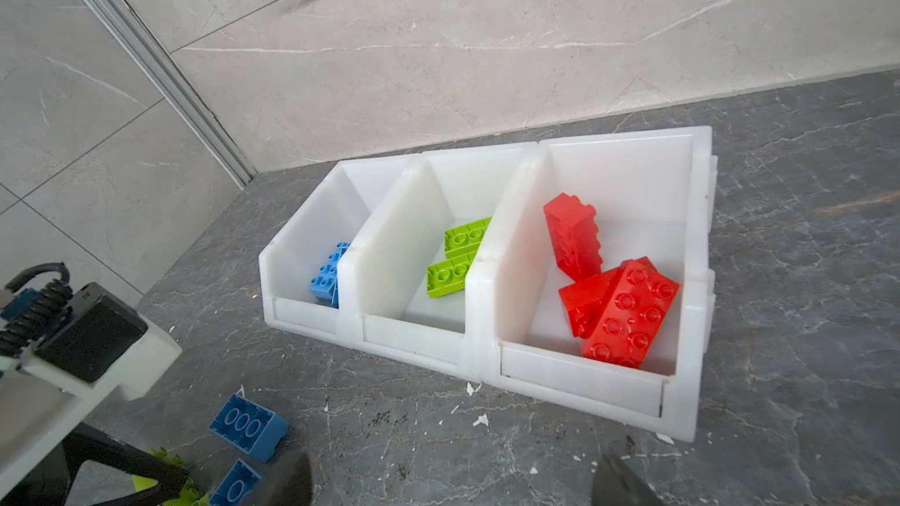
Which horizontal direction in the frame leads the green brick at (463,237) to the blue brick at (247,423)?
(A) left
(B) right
(A)
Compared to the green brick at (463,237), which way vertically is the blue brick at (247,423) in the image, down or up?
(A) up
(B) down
(B)
